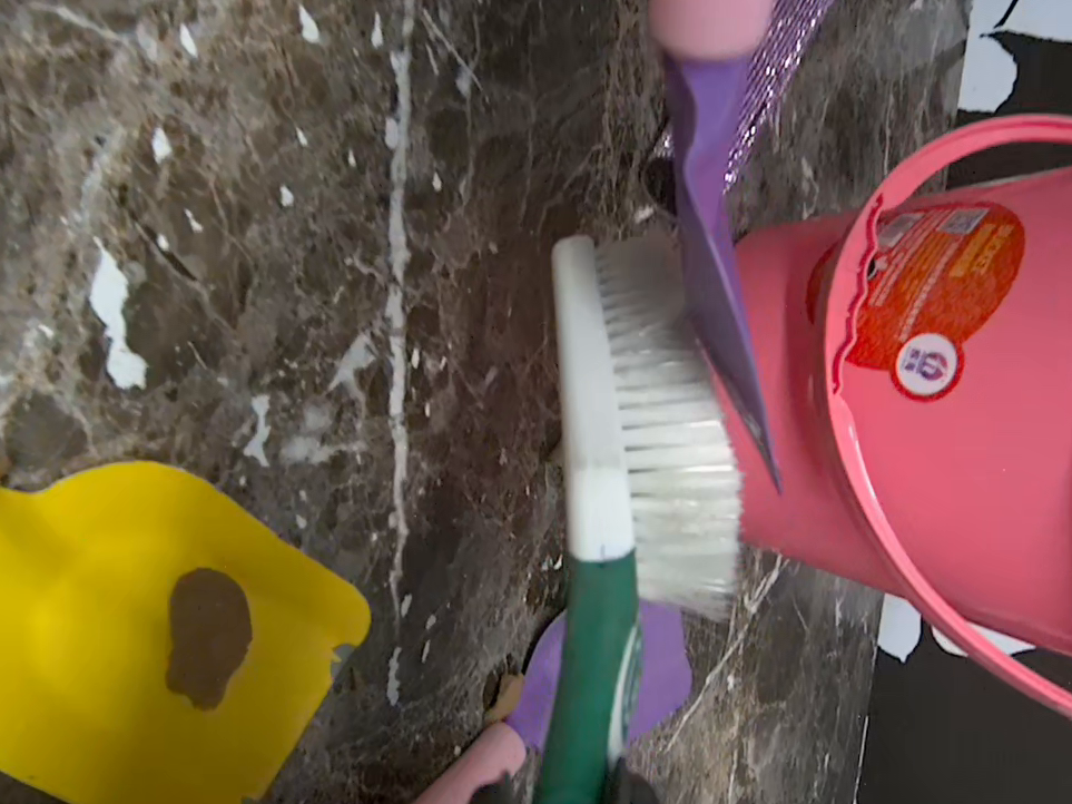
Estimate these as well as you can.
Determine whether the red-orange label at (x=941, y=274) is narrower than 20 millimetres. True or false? false
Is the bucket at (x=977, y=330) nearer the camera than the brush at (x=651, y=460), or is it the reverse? the brush
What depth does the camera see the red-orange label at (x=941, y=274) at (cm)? ~27.9 centimetres
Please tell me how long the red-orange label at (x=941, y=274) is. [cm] ~7.2 centimetres
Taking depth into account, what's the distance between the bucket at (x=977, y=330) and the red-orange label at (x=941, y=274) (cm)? ~2.7 centimetres
